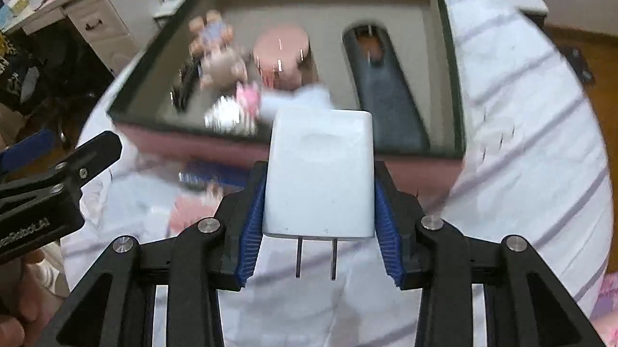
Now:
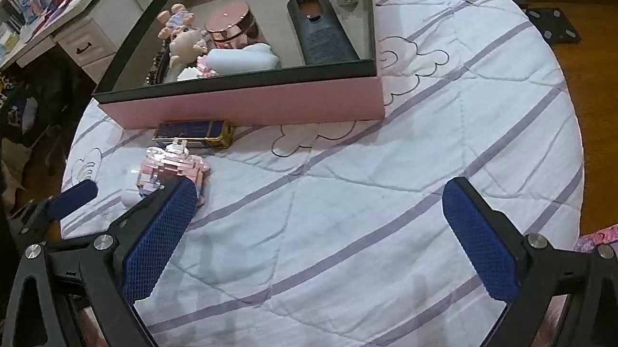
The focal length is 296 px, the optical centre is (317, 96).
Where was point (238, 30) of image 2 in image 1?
[295, 68]
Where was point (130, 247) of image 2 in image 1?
on the gripper
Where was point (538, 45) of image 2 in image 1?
[591, 123]
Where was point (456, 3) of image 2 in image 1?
[521, 66]
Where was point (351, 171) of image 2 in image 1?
hidden
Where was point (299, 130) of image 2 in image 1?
hidden
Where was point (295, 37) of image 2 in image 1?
[352, 78]
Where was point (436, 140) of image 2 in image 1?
[497, 223]
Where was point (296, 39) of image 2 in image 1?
[353, 81]
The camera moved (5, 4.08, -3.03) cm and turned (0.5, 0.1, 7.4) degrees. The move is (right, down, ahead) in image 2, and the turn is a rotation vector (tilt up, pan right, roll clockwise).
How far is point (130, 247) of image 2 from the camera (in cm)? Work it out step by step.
Same point in image 1: it moves with the camera, so can't triangulate
Depth ≈ 6.2 cm
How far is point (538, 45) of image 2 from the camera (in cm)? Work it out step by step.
Same point in image 1: (591, 123)
Lens distortion: too large to triangulate
Depth ≈ 21.2 cm
